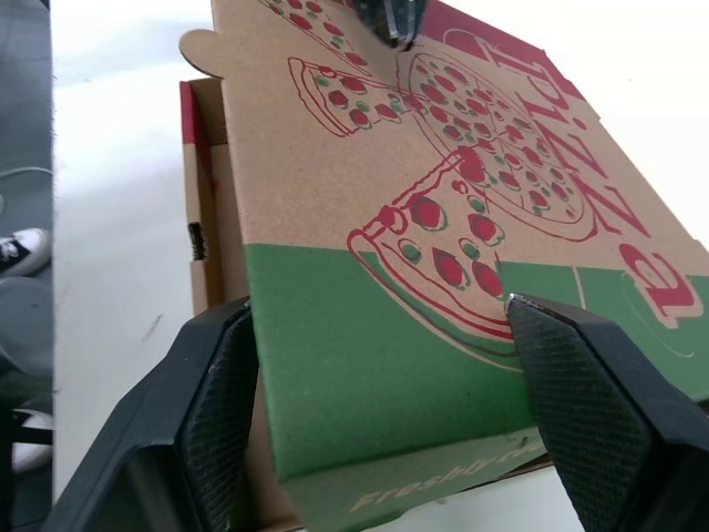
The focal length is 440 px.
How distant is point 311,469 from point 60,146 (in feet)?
0.834

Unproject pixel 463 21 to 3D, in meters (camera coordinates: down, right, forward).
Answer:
(-0.130, 0.056, 0.227)

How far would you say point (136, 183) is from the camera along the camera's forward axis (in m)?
0.231

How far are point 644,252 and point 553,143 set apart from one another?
59 mm

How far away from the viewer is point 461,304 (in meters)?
0.105

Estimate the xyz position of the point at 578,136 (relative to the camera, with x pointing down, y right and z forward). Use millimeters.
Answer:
(-62, 105, 204)

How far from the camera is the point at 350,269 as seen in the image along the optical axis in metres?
0.096

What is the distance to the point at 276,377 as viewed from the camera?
0.075 meters

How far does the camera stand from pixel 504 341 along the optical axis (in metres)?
0.104

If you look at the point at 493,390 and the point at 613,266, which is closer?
the point at 493,390

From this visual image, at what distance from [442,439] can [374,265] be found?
0.131ft

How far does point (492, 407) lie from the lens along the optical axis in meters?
0.089

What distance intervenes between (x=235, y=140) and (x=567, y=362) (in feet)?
0.282

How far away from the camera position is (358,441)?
0.074 metres

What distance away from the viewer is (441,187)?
5.20 inches

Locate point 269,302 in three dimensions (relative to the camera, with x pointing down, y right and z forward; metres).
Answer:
(0.006, -0.016, 0.082)

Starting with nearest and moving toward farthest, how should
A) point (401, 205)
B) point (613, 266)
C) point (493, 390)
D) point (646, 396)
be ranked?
point (646, 396)
point (493, 390)
point (401, 205)
point (613, 266)

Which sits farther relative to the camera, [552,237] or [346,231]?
[552,237]

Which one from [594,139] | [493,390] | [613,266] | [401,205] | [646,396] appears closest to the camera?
[646,396]

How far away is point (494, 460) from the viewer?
109 mm

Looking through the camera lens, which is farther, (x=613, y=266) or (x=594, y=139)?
(x=594, y=139)

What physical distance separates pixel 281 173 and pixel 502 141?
0.103 m

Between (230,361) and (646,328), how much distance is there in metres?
0.131
